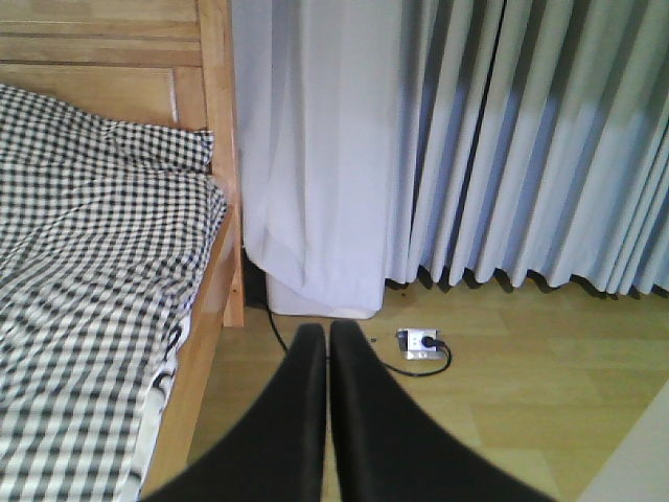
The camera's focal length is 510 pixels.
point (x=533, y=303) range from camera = 1.7 metres.
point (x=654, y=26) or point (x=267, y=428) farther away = Point (x=654, y=26).
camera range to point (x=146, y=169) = 1.1 metres.
